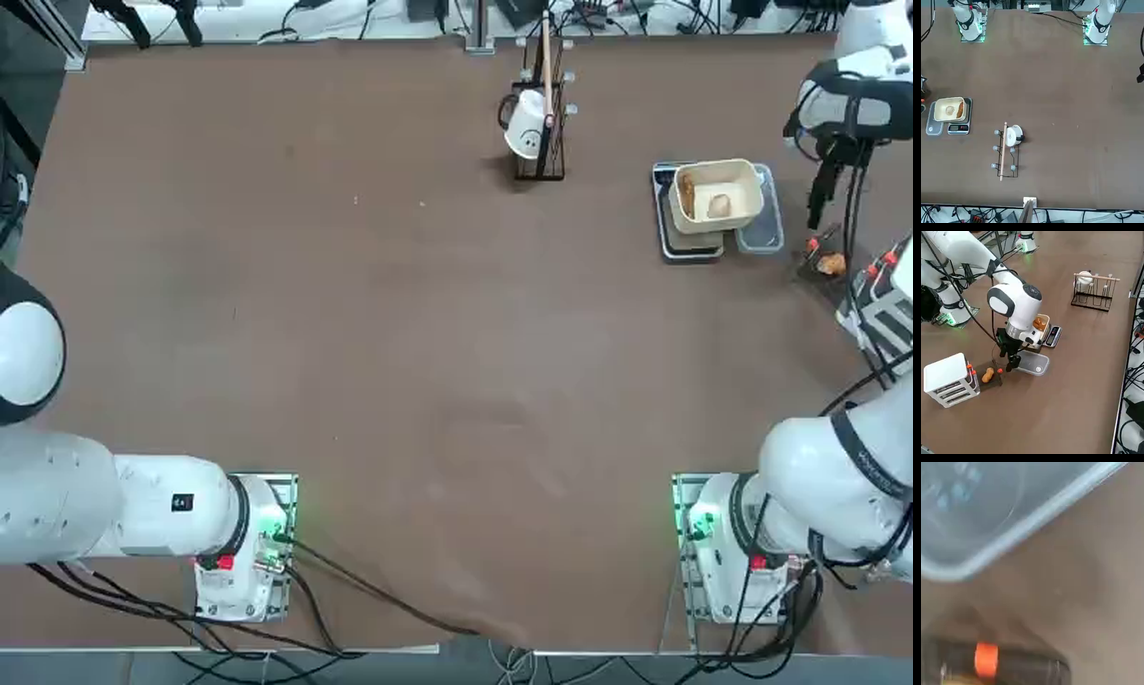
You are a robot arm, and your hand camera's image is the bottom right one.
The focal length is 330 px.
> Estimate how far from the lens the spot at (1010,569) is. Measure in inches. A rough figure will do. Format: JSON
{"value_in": 8}
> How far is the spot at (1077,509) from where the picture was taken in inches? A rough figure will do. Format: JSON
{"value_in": 8}
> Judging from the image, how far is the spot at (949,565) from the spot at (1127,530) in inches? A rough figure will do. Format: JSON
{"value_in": 4}
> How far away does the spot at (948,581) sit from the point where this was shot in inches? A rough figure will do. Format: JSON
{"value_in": 9}
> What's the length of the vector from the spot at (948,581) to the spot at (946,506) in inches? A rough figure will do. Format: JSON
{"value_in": 2}
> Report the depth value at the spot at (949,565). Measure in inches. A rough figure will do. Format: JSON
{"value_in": 8}
